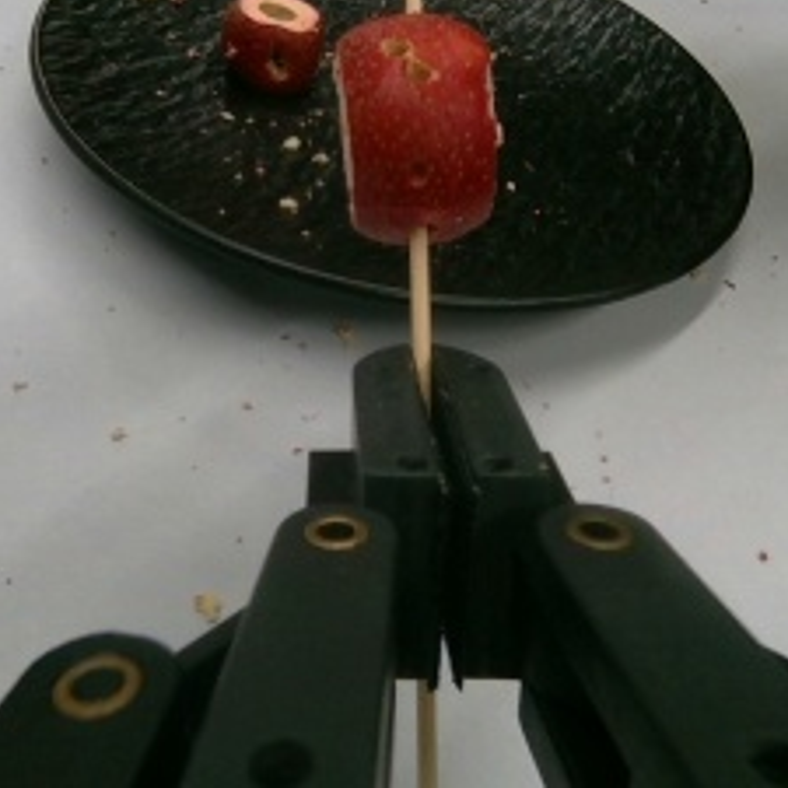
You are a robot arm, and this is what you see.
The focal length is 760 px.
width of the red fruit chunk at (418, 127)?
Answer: 17 mm
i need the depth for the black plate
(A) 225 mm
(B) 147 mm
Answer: (A)
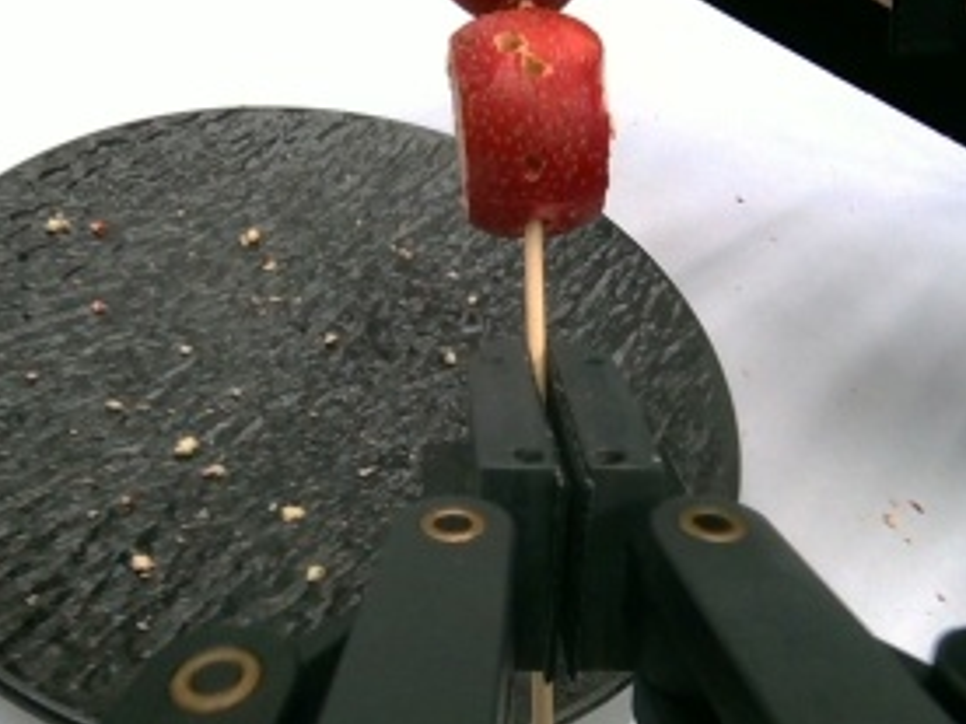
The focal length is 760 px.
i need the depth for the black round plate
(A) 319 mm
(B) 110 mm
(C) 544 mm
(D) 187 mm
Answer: (D)
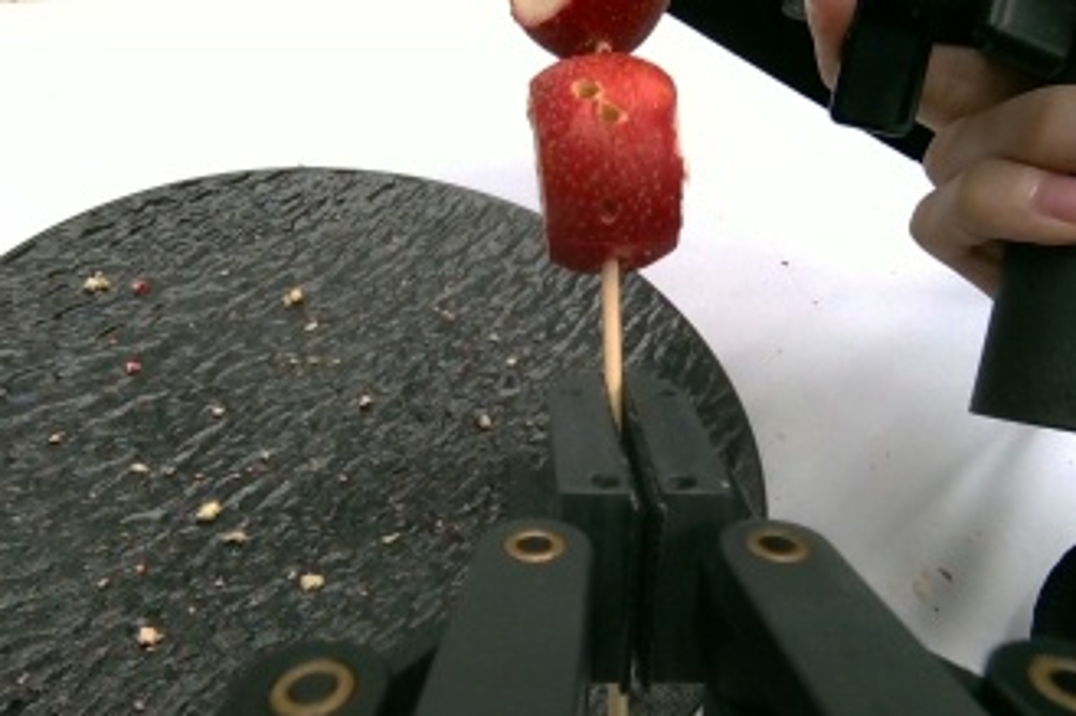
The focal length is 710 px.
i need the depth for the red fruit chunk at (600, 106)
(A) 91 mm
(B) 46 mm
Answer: (A)
